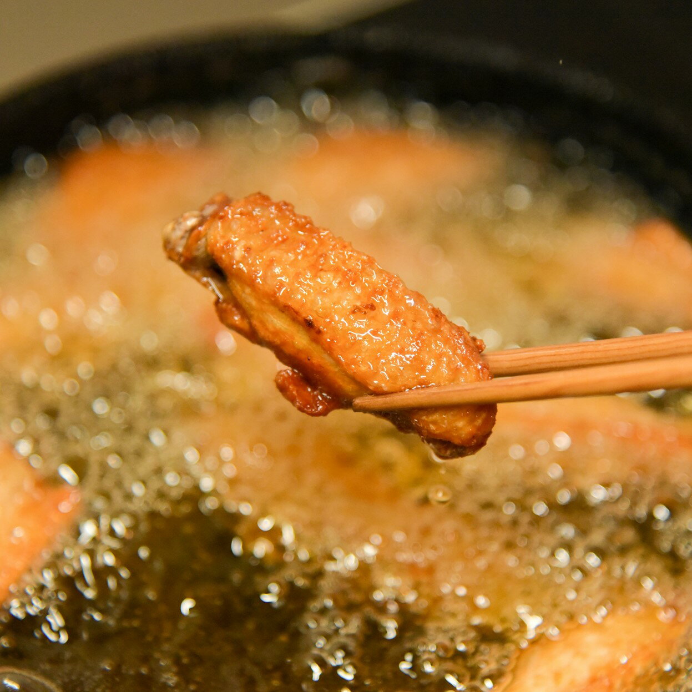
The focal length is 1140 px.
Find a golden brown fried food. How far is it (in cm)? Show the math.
Location: (331, 316)
Edges: (184, 216), (491, 426)
Apparent size = √((491 - 184)² + (426 - 216)²) = 372 px
Physical size ≈ 8.8 cm
Depth = focal length × physical size / apparent size = 1140 × 8.8 / 372 = 27.0 cm
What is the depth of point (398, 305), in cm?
26.9
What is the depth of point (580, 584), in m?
0.322
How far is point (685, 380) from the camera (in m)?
0.248
